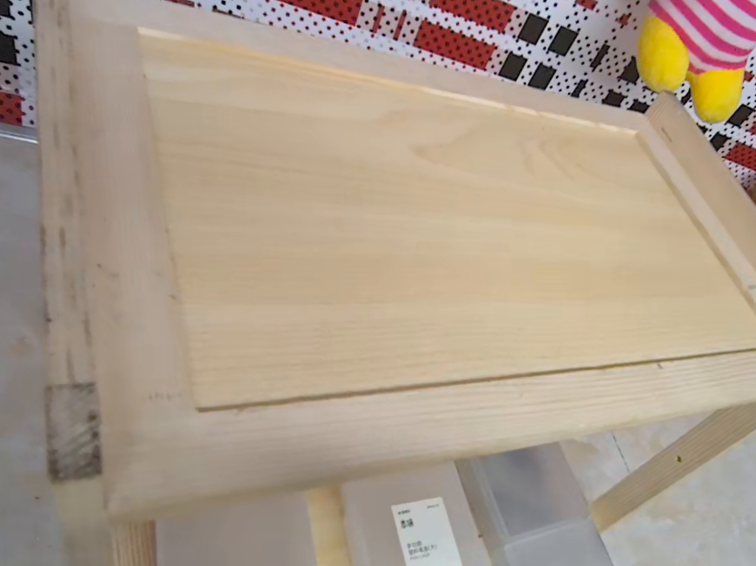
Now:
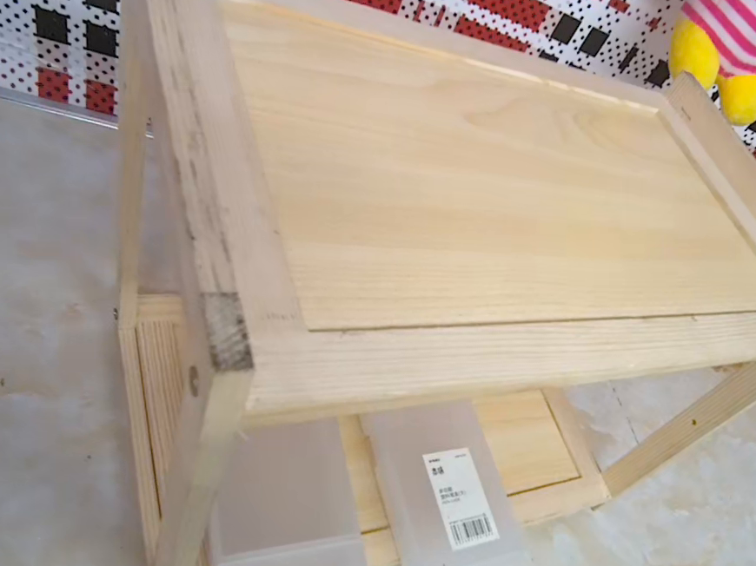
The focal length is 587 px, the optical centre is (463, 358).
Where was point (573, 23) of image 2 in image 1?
[540, 22]
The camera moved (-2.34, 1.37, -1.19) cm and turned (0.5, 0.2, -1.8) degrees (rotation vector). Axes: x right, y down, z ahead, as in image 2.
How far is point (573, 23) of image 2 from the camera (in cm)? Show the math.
In image 1: (540, 22)
Lens distortion: small, but non-square pixels can throw off triangulation
Estimated depth ≈ 49.4 cm
